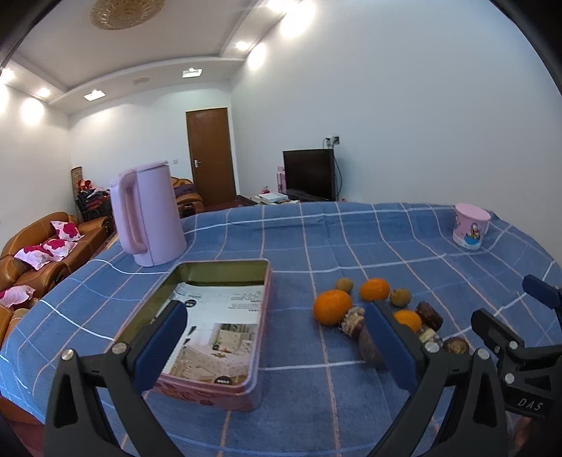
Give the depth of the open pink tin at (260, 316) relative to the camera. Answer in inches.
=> 7.7
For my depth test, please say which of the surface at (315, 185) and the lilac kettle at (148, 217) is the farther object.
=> surface at (315, 185)
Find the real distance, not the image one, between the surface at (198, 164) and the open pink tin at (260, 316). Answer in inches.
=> 170.1
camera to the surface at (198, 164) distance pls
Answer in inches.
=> 154.1
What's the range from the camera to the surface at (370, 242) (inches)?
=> 16.8
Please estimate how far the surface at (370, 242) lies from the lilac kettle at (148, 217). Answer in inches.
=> 18.3
